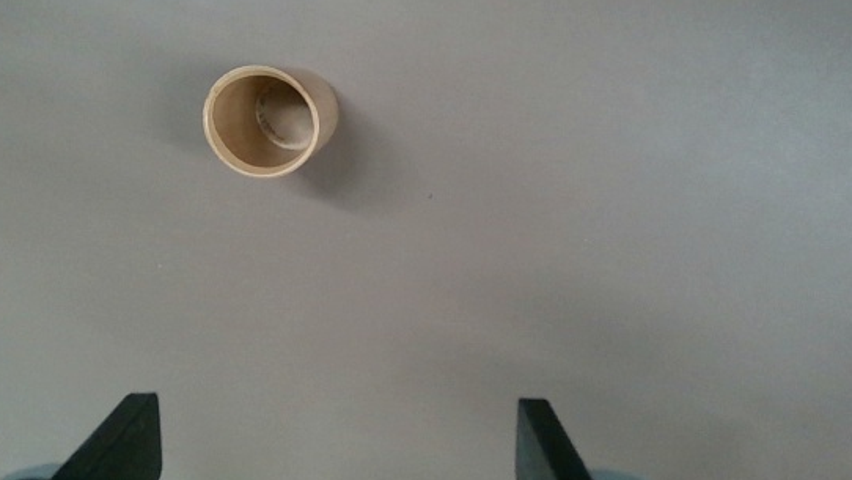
what sideways move puts the gripper in line with the tan cup at pixel column 271, row 117 in metres? Positive means left.
0.086
Report the tan cup at pixel column 271, row 117's offset above or below the gripper's aim line in the gripper's own frame. (in metres) Count up as positive.
0.080
In the approach direction, what's the distance between the fingertips and the tan cup at pixel column 271, row 117 in metres?
0.390
